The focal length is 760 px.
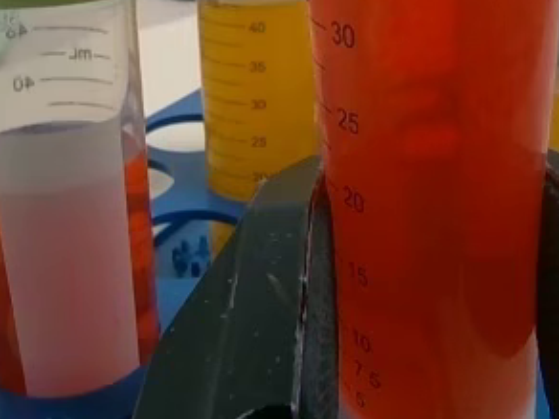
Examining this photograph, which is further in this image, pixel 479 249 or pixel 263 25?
pixel 263 25

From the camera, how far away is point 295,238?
8.0 cm

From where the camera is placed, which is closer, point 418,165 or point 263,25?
point 418,165

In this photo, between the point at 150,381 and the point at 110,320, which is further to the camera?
the point at 110,320

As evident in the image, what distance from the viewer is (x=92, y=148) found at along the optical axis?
0.372ft

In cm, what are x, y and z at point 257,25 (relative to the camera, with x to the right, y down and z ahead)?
(-0.5, -4.0, 16.5)

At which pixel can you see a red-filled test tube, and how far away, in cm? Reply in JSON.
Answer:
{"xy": [437, 127], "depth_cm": 7.5}

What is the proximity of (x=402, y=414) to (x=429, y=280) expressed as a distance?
2.1 centimetres

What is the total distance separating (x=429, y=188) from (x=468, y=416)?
32 millimetres

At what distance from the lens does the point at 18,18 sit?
101 mm

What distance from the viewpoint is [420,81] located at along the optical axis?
0.243 feet

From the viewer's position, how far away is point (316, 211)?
0.090 m

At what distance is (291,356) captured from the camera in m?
0.063

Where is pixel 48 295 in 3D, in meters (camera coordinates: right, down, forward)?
(-0.034, 0.013, 0.120)

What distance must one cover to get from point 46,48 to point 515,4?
0.064m

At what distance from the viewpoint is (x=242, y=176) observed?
18.2 cm

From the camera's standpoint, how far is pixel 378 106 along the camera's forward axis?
78 millimetres
